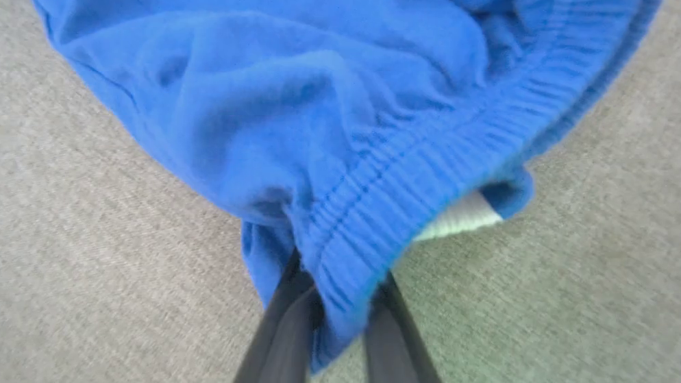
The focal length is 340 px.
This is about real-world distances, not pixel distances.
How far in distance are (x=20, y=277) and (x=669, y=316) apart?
0.235 meters

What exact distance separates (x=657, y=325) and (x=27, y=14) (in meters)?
0.271

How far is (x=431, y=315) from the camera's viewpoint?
11.0 cm

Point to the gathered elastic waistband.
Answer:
[434, 158]

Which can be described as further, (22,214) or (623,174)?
(22,214)

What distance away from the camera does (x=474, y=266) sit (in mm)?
111

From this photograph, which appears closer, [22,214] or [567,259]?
[567,259]

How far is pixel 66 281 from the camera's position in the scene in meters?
0.127

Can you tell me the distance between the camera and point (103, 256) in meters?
0.125

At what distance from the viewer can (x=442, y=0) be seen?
0.099 metres

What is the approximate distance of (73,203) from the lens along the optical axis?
128 mm

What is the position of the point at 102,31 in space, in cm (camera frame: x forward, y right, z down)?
(10.7, -7.9, -5.3)

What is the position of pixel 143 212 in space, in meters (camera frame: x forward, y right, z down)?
(0.124, -0.074, 0.008)

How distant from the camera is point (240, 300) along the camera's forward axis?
0.385ft

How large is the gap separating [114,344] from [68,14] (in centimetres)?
11.9

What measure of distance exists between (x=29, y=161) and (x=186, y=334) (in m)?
0.097

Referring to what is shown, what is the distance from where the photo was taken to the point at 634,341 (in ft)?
0.340
